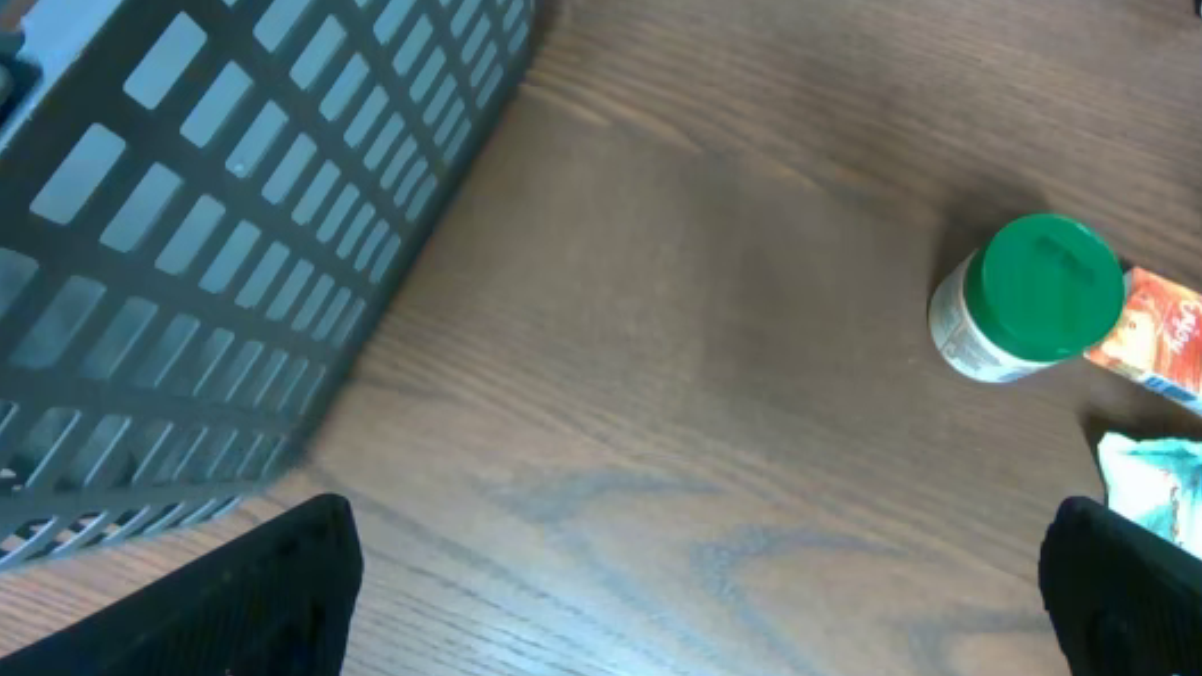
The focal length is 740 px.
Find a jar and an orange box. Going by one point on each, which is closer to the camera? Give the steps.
Jar: at (1025, 303), depth ≈ 33.1 cm
Orange box: at (1182, 342), depth ≈ 37.8 cm
Depths: 33.1 < 37.8
Answer: jar
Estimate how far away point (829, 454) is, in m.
0.39
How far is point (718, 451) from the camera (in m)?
0.39
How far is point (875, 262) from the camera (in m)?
0.42
